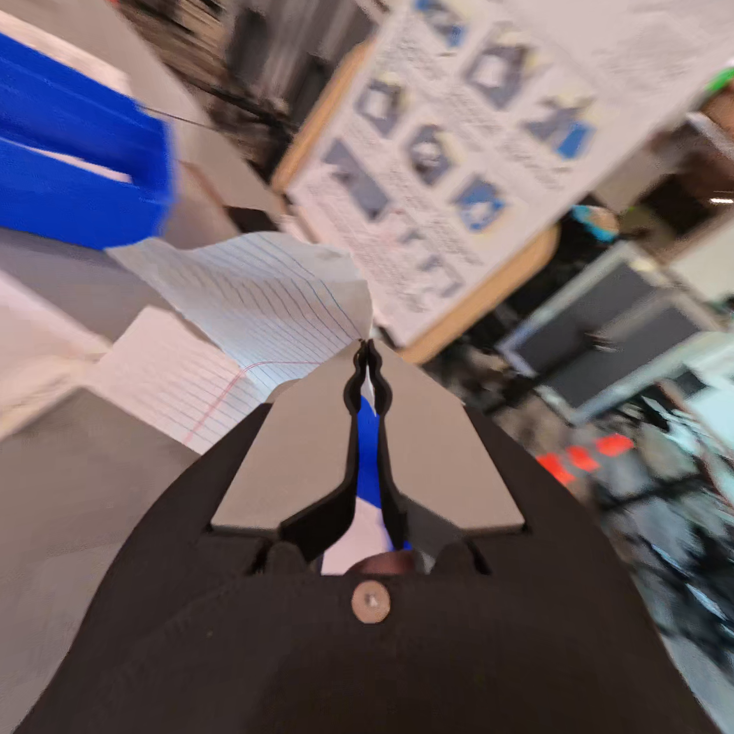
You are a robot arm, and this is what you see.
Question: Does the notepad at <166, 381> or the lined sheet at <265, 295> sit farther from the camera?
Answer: notepad

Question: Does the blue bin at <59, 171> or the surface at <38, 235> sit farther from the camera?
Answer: surface at <38, 235>

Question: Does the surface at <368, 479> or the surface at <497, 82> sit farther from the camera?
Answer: surface at <368, 479>

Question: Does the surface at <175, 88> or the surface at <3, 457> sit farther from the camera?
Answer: surface at <175, 88>

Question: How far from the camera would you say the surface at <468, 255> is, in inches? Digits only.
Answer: 14.1

